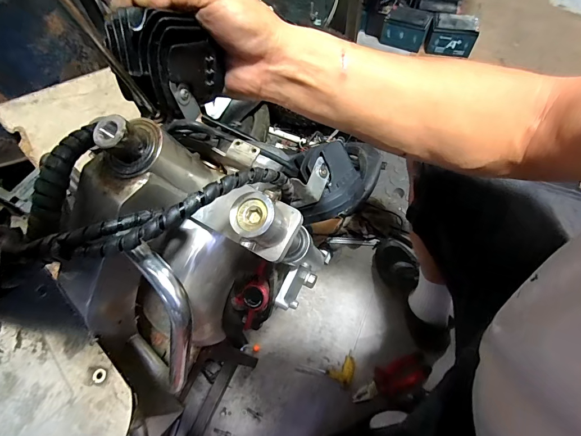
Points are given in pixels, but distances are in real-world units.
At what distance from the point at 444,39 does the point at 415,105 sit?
3.559 ft

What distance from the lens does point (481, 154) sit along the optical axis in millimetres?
303

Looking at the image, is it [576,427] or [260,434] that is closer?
[576,427]

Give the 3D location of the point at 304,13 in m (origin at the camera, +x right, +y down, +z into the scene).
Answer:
(0.057, -0.815, 1.281)

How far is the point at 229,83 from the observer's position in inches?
11.40

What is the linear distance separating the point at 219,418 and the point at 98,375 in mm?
541

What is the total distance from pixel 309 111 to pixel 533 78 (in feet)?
0.67

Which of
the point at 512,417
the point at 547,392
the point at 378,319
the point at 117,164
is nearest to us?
the point at 117,164

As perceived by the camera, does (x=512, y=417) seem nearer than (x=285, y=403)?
Yes

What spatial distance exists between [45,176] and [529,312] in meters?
0.43

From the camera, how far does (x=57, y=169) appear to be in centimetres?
22.6

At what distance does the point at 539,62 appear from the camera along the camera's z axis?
1326 millimetres

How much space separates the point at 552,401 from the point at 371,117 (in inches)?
10.88

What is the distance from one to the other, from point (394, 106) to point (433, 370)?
653mm

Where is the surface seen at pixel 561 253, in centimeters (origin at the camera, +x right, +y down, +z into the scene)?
(26.2, 3.4, 31.1)

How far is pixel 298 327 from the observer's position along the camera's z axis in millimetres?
812

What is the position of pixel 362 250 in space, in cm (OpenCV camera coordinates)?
(20.4, 9.1, 90.8)

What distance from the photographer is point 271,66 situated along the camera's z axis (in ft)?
0.91

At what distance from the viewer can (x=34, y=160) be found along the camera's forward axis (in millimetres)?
764

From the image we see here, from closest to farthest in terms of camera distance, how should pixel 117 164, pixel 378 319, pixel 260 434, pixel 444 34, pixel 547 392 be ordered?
pixel 117 164 < pixel 547 392 < pixel 260 434 < pixel 378 319 < pixel 444 34

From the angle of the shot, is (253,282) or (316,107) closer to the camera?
(316,107)

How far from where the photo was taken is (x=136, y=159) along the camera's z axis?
22.4 centimetres

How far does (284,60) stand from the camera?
27.6 cm
